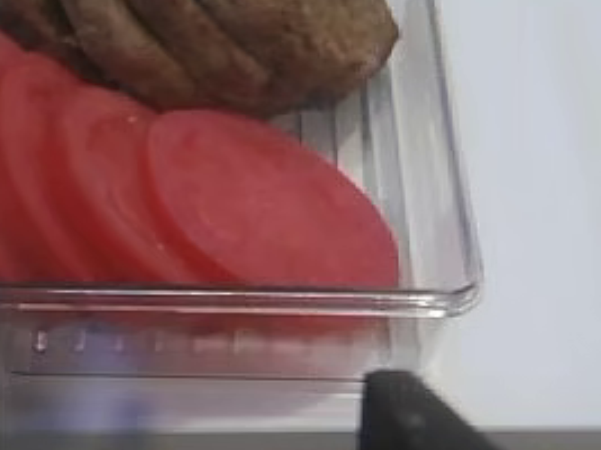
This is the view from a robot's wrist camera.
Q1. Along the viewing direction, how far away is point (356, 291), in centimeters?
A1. 27.5 centimeters

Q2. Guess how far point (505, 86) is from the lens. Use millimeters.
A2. 387 millimeters

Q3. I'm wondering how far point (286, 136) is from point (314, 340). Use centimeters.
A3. 7.4 centimeters

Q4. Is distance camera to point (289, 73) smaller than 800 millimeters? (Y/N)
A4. Y

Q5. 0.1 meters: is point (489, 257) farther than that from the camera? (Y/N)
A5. Y

